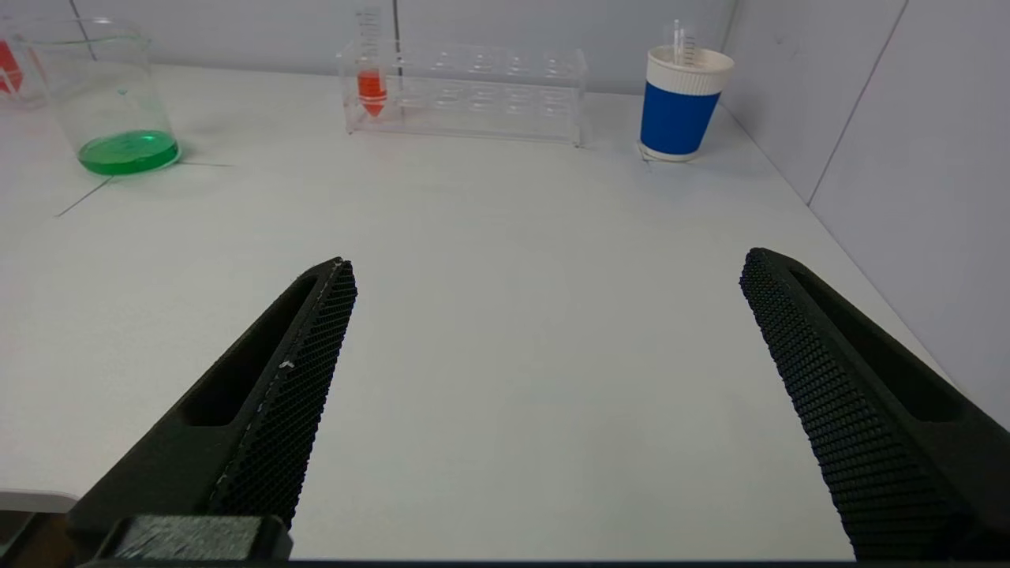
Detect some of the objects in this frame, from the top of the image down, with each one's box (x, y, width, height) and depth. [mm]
clear plastic beaker: [14, 18, 166, 157], 380 mm
clear test tube rack: [339, 39, 248, 107], 607 mm
blue paper cup: [640, 46, 94, 115], 459 mm

